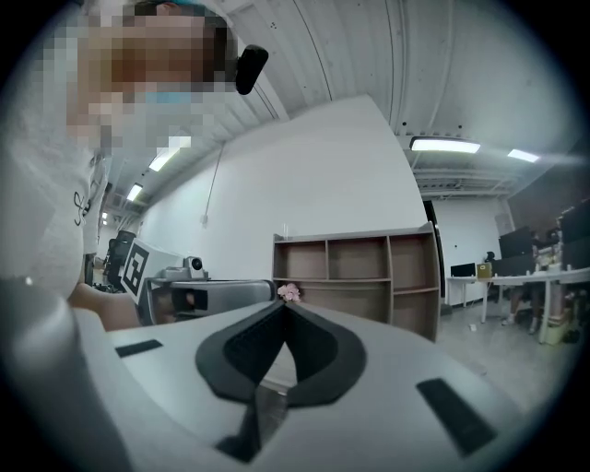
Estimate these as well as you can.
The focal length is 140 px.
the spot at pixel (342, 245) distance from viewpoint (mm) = 812
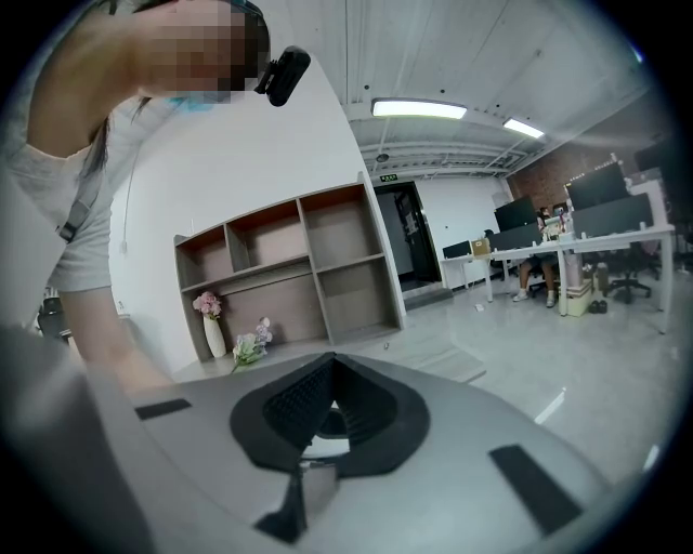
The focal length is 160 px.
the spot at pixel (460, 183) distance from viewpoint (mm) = 3092
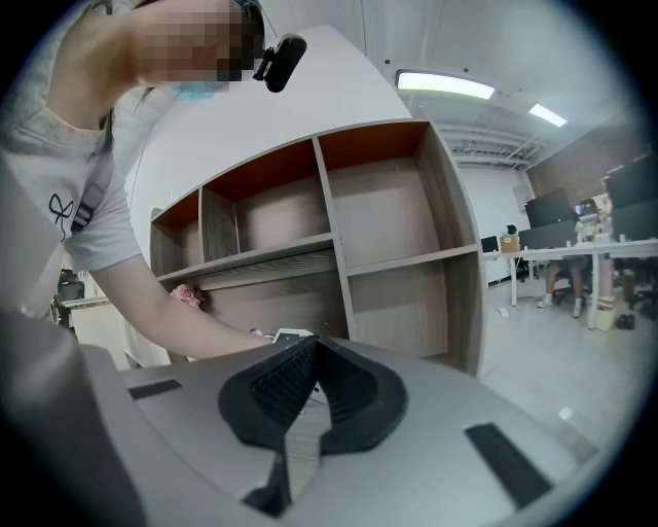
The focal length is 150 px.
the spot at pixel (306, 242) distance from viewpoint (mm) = 261
